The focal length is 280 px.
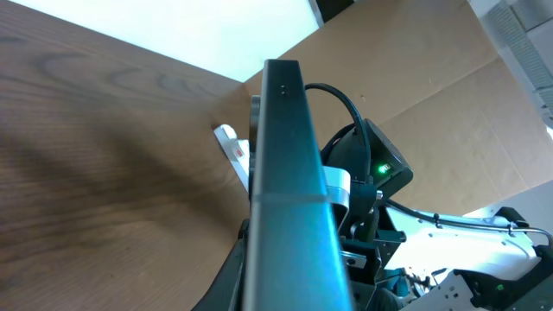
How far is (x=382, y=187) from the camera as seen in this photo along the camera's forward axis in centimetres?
24.8

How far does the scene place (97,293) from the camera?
29.0cm

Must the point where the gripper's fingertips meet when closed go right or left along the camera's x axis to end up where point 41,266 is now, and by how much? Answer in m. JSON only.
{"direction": "left", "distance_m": 0.222}

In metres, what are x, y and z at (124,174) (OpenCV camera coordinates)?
(-0.220, 0.026, 0.399)

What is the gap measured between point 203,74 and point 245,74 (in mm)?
271

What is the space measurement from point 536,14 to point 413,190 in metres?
3.016

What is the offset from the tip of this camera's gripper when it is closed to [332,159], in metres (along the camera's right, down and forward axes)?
(0.049, -0.031, 0.158)

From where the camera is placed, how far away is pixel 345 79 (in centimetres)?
100.9

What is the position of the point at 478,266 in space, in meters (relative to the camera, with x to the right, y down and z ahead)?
(0.231, 0.128, 0.321)

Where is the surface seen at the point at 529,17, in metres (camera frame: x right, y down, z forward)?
(2.435, -1.344, 2.705)

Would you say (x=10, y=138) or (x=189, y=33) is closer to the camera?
(x=10, y=138)

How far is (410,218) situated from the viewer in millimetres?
313

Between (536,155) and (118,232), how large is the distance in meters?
1.127

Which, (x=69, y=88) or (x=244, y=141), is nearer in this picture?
(x=69, y=88)

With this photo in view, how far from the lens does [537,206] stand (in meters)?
2.540

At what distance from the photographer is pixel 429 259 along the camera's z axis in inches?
12.13

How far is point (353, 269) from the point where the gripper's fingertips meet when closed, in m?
0.127

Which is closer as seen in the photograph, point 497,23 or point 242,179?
point 242,179

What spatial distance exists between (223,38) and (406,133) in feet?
2.204

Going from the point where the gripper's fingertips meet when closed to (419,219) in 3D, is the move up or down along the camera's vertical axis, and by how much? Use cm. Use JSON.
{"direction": "down", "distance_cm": 3.8}

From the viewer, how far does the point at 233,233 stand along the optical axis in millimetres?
561

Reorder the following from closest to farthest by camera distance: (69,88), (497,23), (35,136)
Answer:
1. (35,136)
2. (69,88)
3. (497,23)

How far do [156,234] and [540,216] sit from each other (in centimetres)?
336.9

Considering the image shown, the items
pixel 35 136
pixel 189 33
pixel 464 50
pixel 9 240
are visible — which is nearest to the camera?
pixel 9 240

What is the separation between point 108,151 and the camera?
0.394m

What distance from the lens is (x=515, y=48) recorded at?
2.822 metres

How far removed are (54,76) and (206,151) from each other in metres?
0.304
